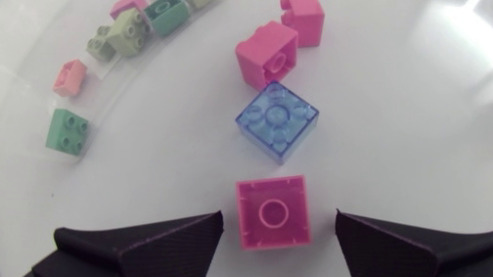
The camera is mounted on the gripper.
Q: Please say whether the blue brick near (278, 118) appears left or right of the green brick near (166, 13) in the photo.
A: Right.
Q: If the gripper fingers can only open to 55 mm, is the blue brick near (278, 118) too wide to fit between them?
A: No.
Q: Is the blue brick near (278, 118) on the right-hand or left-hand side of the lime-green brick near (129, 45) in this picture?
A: Right.
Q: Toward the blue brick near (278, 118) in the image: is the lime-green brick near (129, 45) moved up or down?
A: Down.
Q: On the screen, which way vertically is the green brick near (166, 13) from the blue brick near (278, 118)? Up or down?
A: Up.
